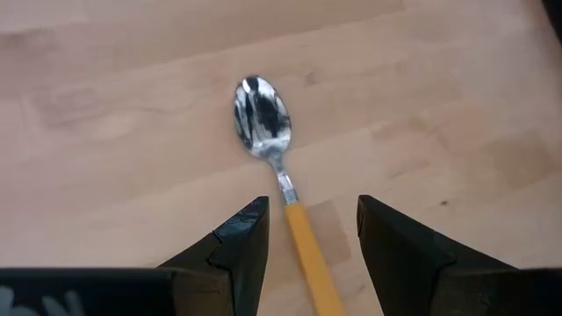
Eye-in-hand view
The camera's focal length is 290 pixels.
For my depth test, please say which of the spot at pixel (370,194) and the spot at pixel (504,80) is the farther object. Ranking the spot at pixel (370,194) and the spot at pixel (504,80) by depth, the farther comes out as the spot at pixel (504,80).
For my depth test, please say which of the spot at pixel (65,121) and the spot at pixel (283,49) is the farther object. Ranking the spot at pixel (65,121) and the spot at pixel (283,49) by depth, the farther comes out as the spot at pixel (283,49).
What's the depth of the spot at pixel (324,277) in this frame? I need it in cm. From where the picture was taken, the spot at pixel (324,277) is about 20.8 centimetres away.
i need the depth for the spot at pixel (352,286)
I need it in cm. From the viewpoint of this photo, the spot at pixel (352,286) is 21.5 centimetres away.
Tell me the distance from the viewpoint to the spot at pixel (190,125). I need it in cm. Measured from the camera, the spot at pixel (190,125) is 21.5 centimetres away.
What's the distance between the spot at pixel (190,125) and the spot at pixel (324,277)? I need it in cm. The 3D distance between the spot at pixel (190,125) and the spot at pixel (324,277) comes to 15.1 centimetres.
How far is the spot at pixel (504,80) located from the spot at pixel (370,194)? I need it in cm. The straight-line distance between the spot at pixel (504,80) and the spot at pixel (370,194) is 18.3 centimetres.
